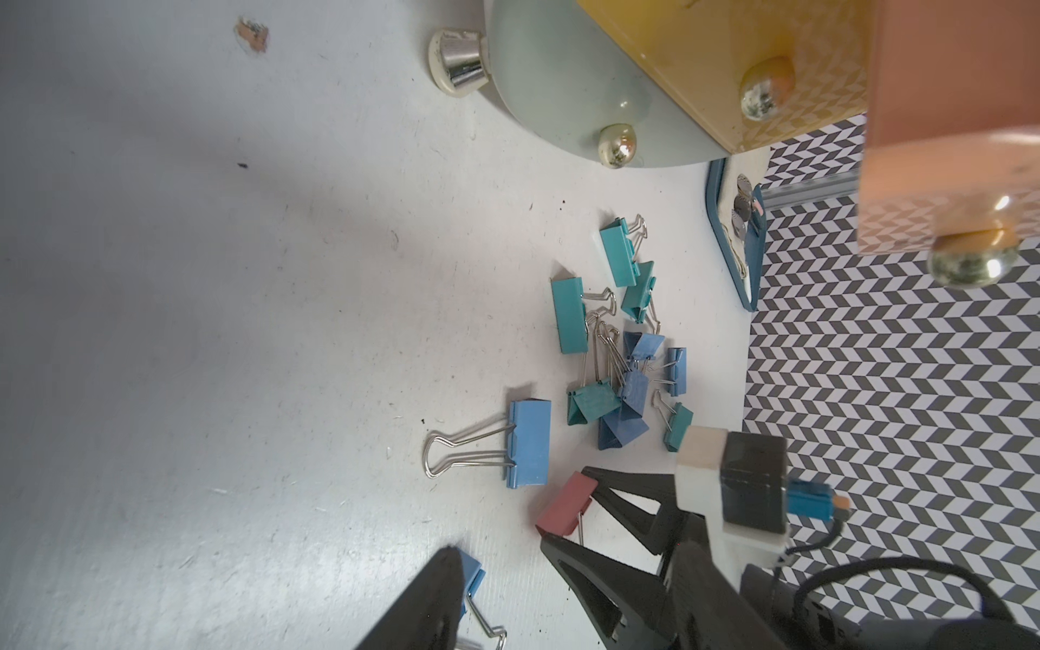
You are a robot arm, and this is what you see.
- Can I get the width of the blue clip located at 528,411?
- 2.7 cm
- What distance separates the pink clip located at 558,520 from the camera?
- 23.4 cm
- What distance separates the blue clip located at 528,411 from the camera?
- 23.1 cm
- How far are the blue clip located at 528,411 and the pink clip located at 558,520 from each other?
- 6.8 cm
